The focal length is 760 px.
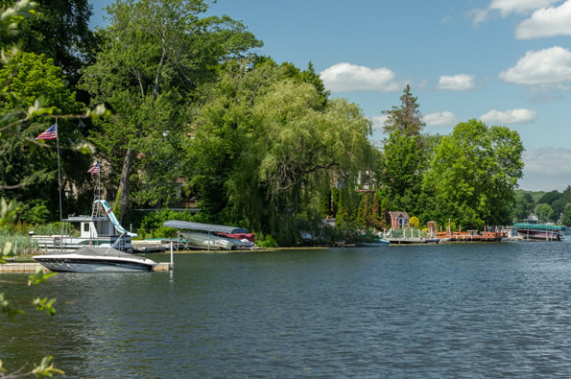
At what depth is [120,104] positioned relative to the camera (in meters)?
63.4

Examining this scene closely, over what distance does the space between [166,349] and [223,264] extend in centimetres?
2964

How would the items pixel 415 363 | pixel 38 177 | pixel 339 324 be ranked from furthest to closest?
pixel 38 177
pixel 339 324
pixel 415 363

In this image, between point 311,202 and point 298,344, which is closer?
point 298,344

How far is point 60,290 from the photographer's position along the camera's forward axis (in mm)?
35043

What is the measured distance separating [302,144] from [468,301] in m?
32.1

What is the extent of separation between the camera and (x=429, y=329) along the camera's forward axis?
79.2ft

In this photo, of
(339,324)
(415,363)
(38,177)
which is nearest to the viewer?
(415,363)

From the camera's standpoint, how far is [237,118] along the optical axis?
65388 millimetres

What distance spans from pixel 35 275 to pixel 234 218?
200 ft

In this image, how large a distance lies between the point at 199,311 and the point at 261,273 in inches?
600

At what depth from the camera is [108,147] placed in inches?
2499

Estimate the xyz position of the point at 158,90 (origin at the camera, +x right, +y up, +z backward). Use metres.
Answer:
(-11.13, 8.69, -66.70)

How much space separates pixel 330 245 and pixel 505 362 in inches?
2128

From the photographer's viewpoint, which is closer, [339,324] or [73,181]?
[339,324]

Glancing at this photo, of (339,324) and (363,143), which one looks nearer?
(339,324)

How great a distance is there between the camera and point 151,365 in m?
18.7

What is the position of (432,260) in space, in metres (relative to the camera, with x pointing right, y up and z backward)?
(11.55, -5.58, -59.42)

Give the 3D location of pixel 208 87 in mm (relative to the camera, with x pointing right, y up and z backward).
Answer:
(-6852, 9086, -67646)

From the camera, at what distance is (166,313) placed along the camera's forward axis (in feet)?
89.7

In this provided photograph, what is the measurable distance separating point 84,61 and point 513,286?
45.1 m

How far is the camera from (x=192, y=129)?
67137 millimetres

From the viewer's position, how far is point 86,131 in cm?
6688
